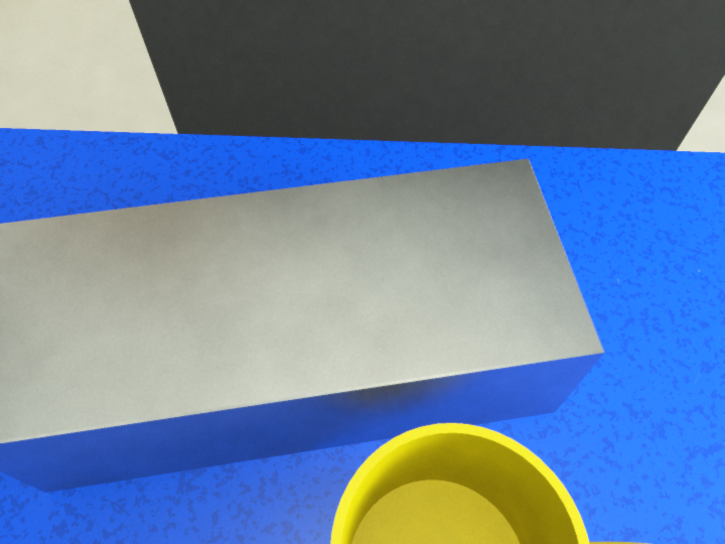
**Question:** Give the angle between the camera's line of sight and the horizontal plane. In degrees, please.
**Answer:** 59 deg

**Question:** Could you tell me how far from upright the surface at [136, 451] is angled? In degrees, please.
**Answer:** 0 deg

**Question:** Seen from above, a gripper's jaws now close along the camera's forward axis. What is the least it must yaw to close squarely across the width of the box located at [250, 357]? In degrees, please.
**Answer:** 9 deg

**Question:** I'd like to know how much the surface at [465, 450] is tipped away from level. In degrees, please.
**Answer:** 90 deg

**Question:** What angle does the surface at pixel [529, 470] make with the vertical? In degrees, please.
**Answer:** 0 deg

